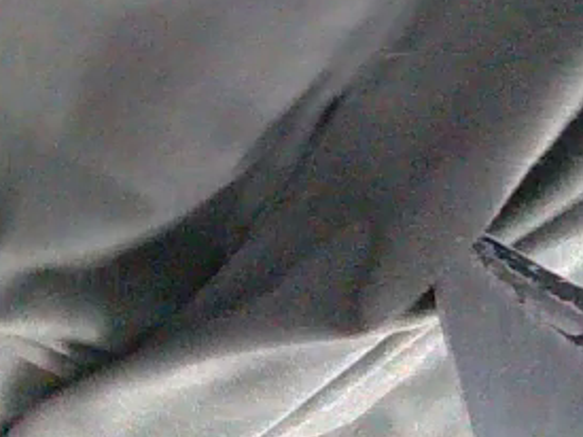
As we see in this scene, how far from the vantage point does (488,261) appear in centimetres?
12.7

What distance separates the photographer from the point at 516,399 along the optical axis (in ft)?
0.385

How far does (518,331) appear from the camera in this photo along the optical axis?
0.115 metres

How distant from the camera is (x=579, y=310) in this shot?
0.105m

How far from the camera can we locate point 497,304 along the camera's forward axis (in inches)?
4.86
